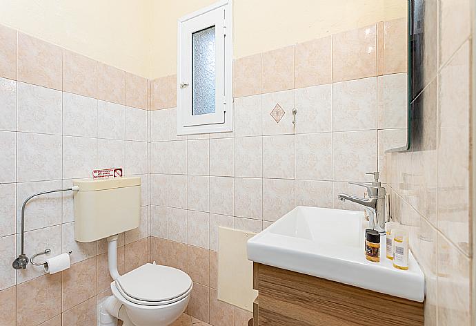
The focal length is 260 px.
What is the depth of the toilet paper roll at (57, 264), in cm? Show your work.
Edges: (45, 268), (70, 259)
Actual size ≈ 14.0 cm
Size in pixels = sqrt((70 - 45)^2 + (268 - 259)^2) = 27 px
Depth = focal length * actual size / size in pixels = 260 * 14.0 / 27 = 134.8 cm
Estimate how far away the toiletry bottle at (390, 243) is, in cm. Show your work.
Edges: (392, 221), (386, 258)
Actual size ≈ 9.4 cm
Size in pixels = sqrt((392 - 386)^2 + (258 - 221)^2) = 37 px
Depth = focal length * actual size / size in pixels = 260 * 9.4 / 37 = 66.1 cm
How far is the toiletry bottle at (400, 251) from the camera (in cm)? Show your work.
Edges: (399, 227), (399, 269)
Actual size ≈ 9.6 cm
Size in pixels = 269 - 227 = 42 px
Depth = focal length * actual size / size in pixels = 260 * 9.6 / 42 = 59.4 cm
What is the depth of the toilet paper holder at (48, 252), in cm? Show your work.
Edges: (36, 266), (71, 250)
Actual size ≈ 20.3 cm
Size in pixels = sqrt((71 - 36)^2 + (266 - 250)^2) = 38 px
Depth = focal length * actual size / size in pixels = 260 * 20.3 / 38 = 138.9 cm
